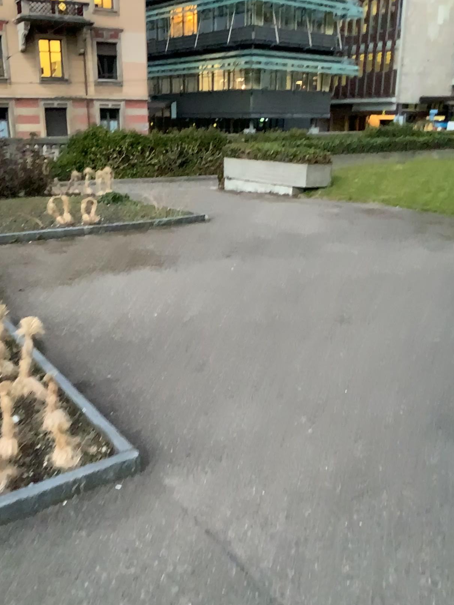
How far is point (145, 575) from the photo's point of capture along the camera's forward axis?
6.40 feet

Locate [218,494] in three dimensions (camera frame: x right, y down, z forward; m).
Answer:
(-0.03, 0.76, 2.36)

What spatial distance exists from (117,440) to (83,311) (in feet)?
6.60

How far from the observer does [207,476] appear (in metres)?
2.47

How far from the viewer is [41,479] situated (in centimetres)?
233

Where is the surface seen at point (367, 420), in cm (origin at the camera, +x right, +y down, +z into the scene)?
(68, 58, 291)

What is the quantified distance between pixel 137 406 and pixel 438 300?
8.79 ft

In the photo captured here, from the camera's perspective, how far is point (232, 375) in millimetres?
3429

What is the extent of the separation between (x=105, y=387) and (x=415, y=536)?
1802 mm

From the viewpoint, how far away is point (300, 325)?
4183 millimetres

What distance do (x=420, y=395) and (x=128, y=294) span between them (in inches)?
101

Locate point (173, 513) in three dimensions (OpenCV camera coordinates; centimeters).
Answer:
(-20, 81, 225)

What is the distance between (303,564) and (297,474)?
0.52m

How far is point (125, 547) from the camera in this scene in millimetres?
2078

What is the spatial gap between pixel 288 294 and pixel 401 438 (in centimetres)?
220

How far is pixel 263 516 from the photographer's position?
223cm

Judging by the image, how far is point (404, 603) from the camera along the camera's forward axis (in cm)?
182

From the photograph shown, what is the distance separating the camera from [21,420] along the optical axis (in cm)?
277
